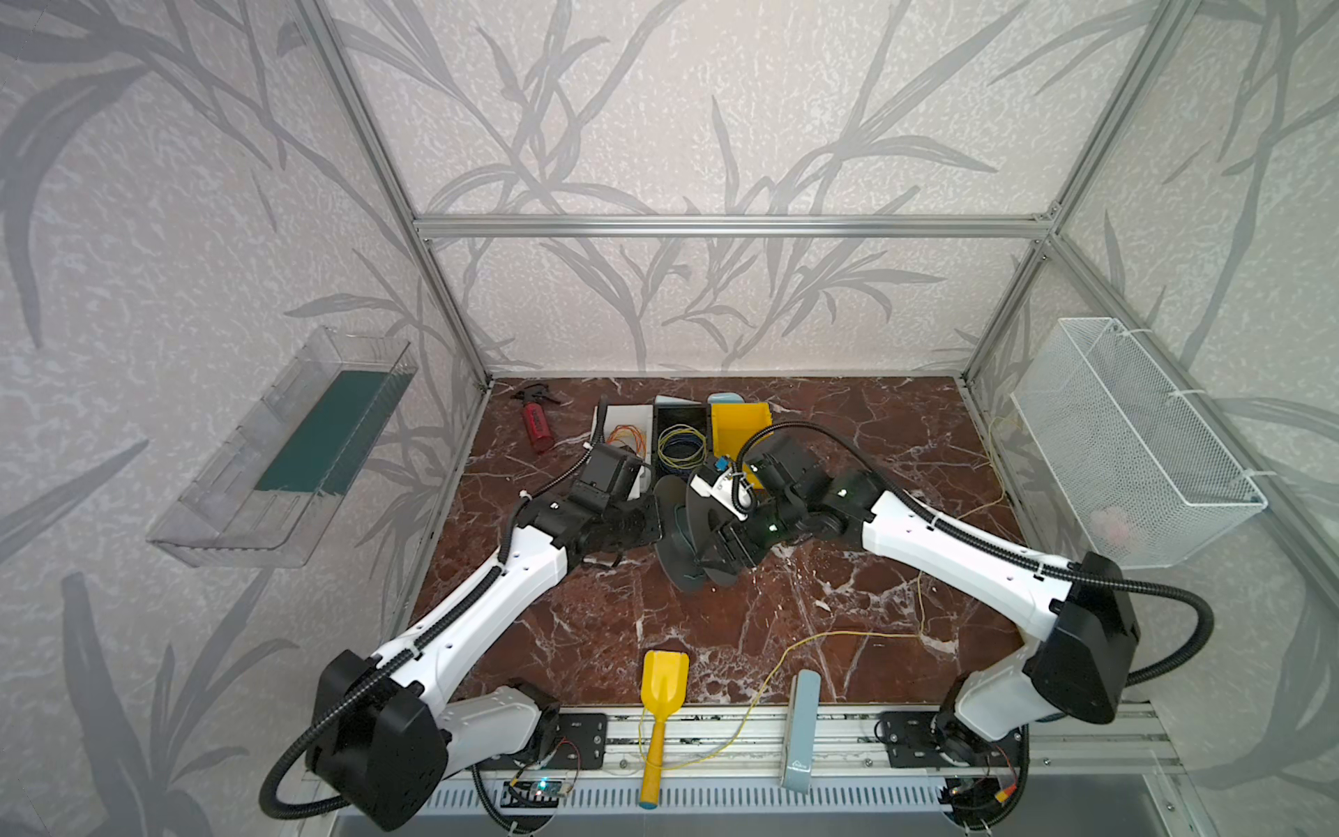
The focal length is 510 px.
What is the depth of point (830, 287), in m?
1.10
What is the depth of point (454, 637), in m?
0.44
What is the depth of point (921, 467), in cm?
107.6
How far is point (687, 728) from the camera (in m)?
0.77
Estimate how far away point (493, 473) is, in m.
1.06
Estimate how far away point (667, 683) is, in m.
0.80
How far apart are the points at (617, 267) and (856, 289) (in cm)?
51.2
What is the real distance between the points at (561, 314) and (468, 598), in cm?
79.5
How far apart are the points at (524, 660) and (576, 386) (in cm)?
61.0
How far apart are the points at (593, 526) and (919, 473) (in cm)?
75.2
